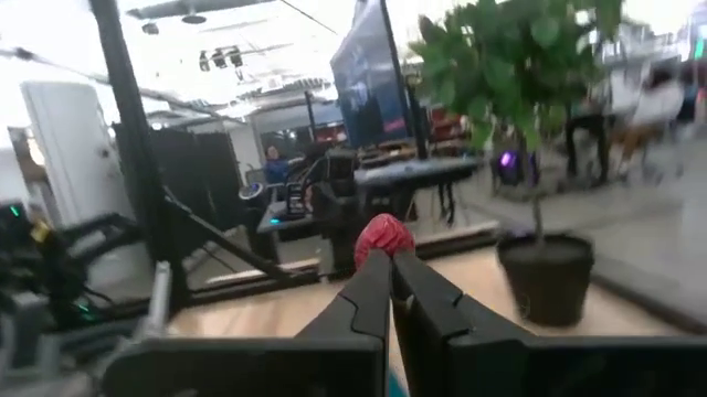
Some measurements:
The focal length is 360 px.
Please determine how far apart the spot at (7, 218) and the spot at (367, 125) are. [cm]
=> Estimated: 100.3 cm.
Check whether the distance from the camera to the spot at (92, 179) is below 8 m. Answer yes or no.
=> Yes
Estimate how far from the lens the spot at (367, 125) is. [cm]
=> The depth is 131.7 cm.
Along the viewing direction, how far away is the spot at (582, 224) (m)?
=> About 3.261 m.
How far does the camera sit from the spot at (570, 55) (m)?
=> The spot at (570, 55) sits about 0.359 m away.
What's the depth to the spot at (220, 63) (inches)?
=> It's roughly 163.2 in from the lens.
